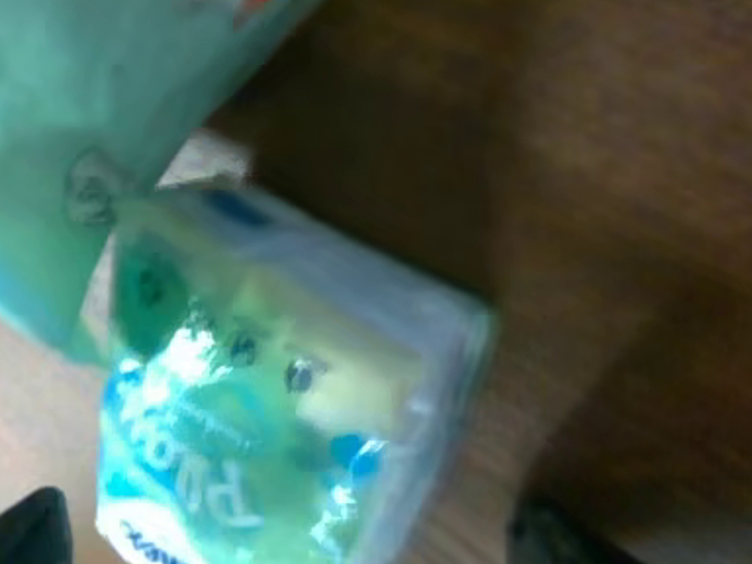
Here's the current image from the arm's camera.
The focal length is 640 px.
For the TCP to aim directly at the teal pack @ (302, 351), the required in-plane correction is 0.2 cm right and 3.4 cm up.
